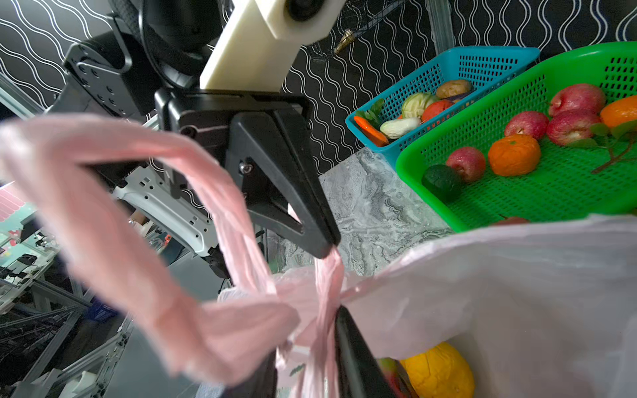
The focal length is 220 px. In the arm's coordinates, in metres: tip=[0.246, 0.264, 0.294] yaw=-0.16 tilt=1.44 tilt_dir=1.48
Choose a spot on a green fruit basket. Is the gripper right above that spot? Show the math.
Green fruit basket: pixel (560, 192)
Going straight down, the gripper lands: below the picture
Error right in the picture: about 0.290 m
Error up in the picture: about 0.217 m
Picture right, in the arm's axes = (cos(yaw), sin(yaw)) = (cos(-0.16), sin(-0.16)) = (0.987, -0.159)
Picture up, in the arm's axes = (-sin(yaw), cos(yaw)) = (0.159, 0.987)
Move = error right * picture right + error up * picture up = 0.290 * (0.987, -0.159) + 0.217 * (0.159, 0.987) = (0.321, 0.168) m
Target = tip + move = (0.246, 0.264) + (0.321, 0.168) = (0.567, 0.432) m
Length of the move = sqrt(0.321^2 + 0.168^2) = 0.362 m
Lined up (within 0.02 m)? 0.362 >= 0.02, so no
